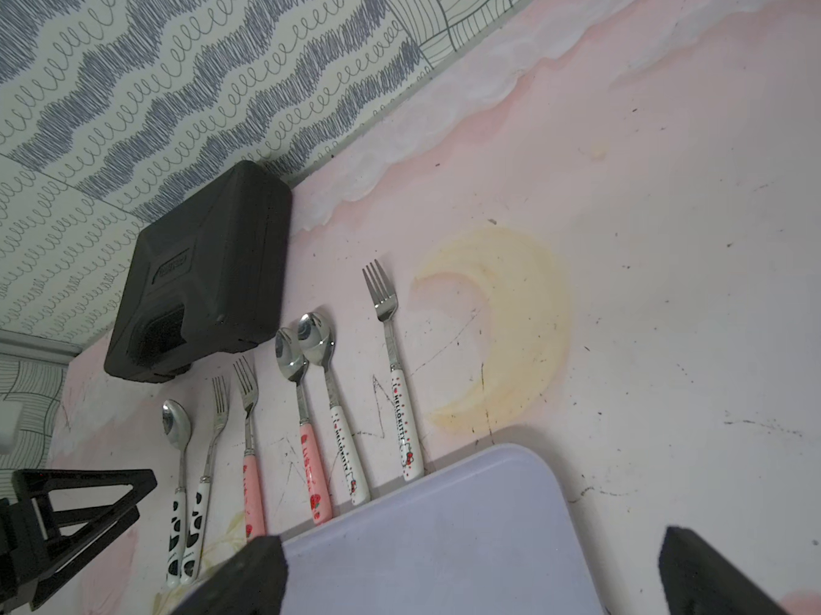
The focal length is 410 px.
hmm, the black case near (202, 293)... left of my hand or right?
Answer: In this image, the black case near (202, 293) sits on the gripper's left.
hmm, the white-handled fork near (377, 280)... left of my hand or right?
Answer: In this image, the white-handled fork near (377, 280) sits on the gripper's left.
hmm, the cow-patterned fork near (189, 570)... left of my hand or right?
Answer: In this image, the cow-patterned fork near (189, 570) sits on the gripper's left.
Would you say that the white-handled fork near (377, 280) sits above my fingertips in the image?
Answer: Yes.
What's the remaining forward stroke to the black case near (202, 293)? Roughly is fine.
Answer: The fingertips would draw even with the black case near (202, 293) after a forward move of 31 cm.
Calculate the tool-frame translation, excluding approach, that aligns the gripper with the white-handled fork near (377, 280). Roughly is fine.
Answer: Aligning the claw with the white-handled fork near (377, 280) in the end effector's frame takes 9 cm left and 5 cm down.
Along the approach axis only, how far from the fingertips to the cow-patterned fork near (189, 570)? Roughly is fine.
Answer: To be level with the cow-patterned fork near (189, 570), the gripper must still advance 19 cm.
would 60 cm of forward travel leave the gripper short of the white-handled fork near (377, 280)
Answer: No.
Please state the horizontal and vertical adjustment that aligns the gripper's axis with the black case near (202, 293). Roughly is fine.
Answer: The in-plane displacement from the gripper axis to the black case near (202, 293) amounts to 26 cm left and 7 cm down.
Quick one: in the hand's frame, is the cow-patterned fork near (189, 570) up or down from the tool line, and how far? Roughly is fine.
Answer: In the end effector's frame, the vertical correction needed to align with the cow-patterned fork near (189, 570) is 28 cm down.
